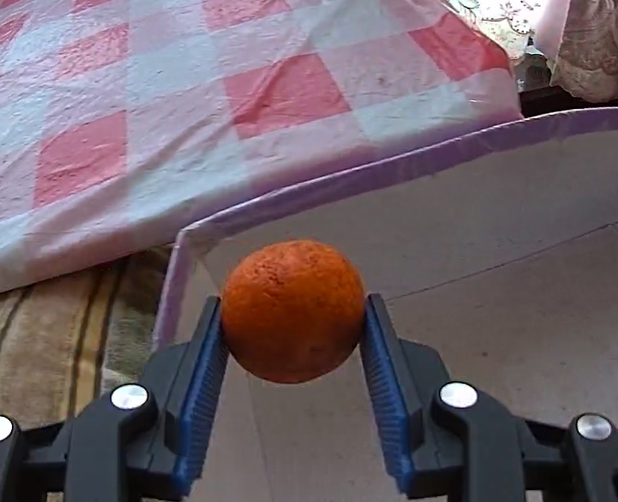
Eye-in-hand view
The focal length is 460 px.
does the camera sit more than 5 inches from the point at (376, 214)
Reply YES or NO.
YES
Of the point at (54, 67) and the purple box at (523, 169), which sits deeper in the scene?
the point at (54, 67)
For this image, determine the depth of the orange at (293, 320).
4.2 inches
